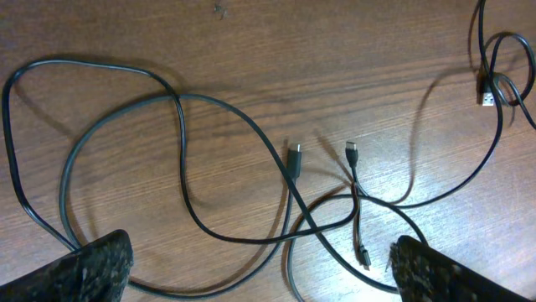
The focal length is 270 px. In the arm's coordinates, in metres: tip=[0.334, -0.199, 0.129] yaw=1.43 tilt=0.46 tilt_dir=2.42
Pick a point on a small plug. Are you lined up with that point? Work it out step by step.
Small plug: at (295, 152)
Spot straight below the gripper: (224, 179)
Gap right in the picture ≈ 0.061 m
Gap up in the picture ≈ 0.022 m
Picture right, in the arm's axes = (cos(yaw), sin(yaw)) = (cos(1.43), sin(1.43)) = (0.140, 0.990)
Picture up, in the arm's axes = (-sin(yaw), cos(yaw)) = (-0.990, 0.140)
Move = gap right × picture right + gap up × picture up = 0.061 × (0.140, 0.990) + 0.022 × (-0.990, 0.140) = (-0.013, 0.063) m
Goal = tip + move = (0.334, -0.199) + (-0.013, 0.063) = (0.321, -0.136) m
Distance to move = √((-0.013)² + 0.063²) = 0.064 m
Lined up (within 0.02 m)? 0.064 ≥ 0.02, so no
